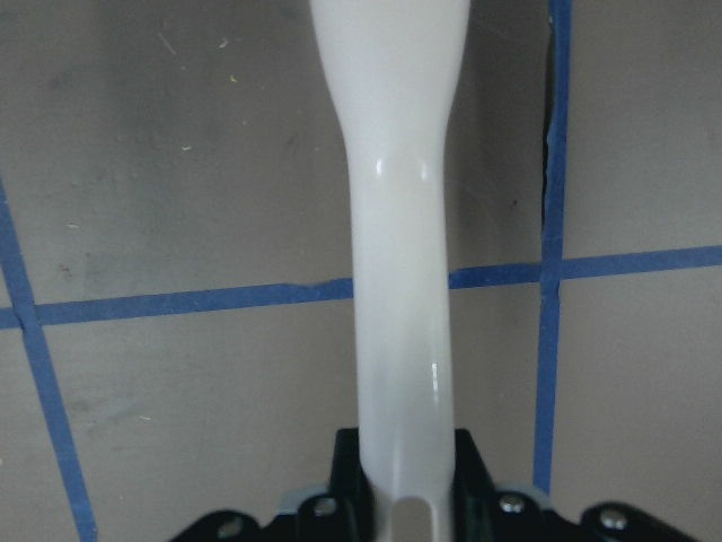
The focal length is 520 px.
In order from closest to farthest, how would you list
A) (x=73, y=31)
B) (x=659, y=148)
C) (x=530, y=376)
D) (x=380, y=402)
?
(x=380, y=402) < (x=73, y=31) < (x=659, y=148) < (x=530, y=376)

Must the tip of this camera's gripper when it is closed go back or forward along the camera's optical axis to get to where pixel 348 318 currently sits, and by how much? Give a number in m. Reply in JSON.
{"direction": "forward", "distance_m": 0.083}

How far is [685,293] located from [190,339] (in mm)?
236

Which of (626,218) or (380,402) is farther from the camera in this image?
(626,218)

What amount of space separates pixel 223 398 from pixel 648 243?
0.212 meters

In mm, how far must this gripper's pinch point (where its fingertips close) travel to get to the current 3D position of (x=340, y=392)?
96

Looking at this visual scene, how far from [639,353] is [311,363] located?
0.162 metres

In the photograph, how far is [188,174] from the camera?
0.714 feet

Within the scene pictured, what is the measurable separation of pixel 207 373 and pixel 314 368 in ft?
0.164

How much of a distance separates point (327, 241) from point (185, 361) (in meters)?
0.087

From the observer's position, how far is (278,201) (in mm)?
224

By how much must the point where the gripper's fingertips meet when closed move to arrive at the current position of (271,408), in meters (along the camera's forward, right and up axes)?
(0.093, -0.056, -0.008)

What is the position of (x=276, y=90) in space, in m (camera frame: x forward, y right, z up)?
(0.210, -0.034, 0.073)

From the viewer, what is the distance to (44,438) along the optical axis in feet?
0.818

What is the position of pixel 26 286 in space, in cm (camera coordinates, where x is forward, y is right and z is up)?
(22.6, -14.6, -0.6)

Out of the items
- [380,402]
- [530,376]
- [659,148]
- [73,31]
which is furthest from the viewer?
[530,376]

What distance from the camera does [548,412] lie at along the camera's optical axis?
26.7cm

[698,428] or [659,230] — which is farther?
[698,428]

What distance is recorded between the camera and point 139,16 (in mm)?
198

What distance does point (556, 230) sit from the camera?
23.7cm

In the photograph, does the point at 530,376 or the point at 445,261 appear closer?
the point at 445,261

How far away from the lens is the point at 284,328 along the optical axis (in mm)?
242

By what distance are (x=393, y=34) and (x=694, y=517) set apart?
0.318 metres

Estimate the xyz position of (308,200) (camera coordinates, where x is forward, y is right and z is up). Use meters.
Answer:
(0.225, -0.023, 0.031)

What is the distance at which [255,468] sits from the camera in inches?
10.37

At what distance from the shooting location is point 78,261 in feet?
0.738

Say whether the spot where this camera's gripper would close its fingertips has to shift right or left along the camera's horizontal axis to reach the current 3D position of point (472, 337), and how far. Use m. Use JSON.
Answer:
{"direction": "right", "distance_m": 0.040}
